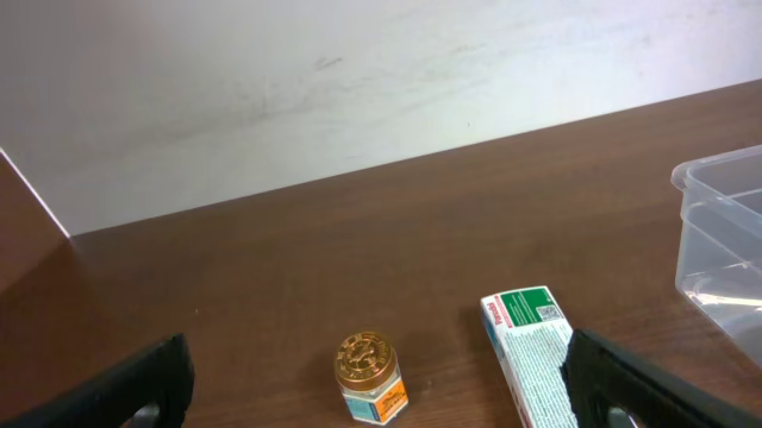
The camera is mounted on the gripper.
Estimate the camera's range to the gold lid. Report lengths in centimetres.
24.1 cm
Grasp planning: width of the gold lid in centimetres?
3.9 cm
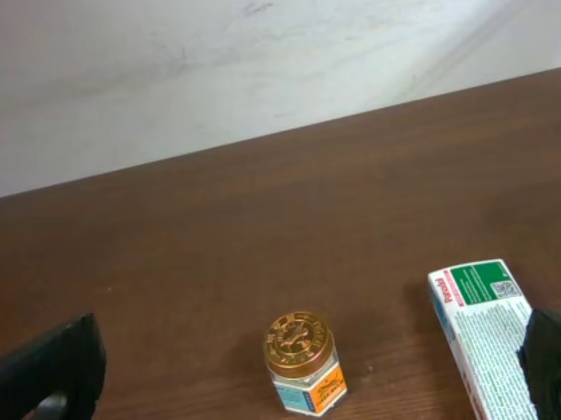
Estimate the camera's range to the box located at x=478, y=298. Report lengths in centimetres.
26.7 cm
